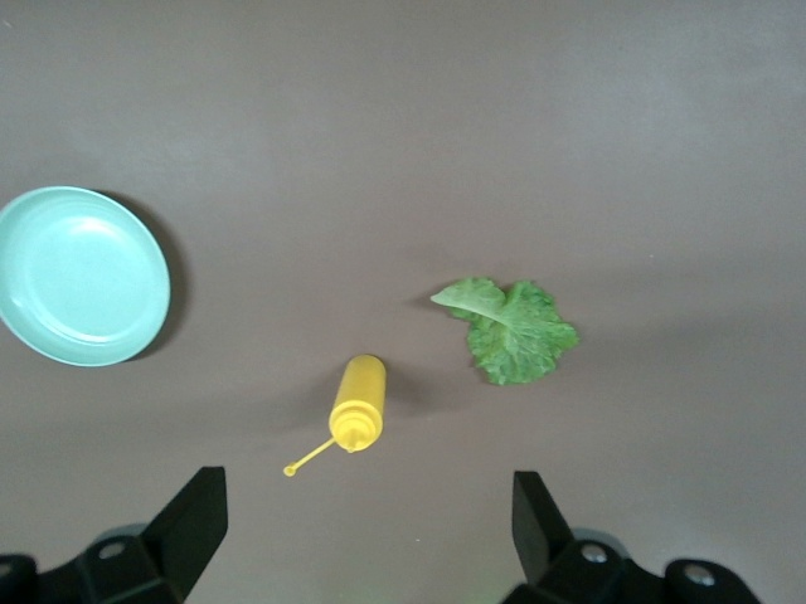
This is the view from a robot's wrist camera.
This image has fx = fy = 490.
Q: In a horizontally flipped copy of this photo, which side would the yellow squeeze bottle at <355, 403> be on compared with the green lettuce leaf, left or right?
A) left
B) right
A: B
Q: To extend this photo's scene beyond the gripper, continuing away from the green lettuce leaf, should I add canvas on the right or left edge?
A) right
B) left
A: B
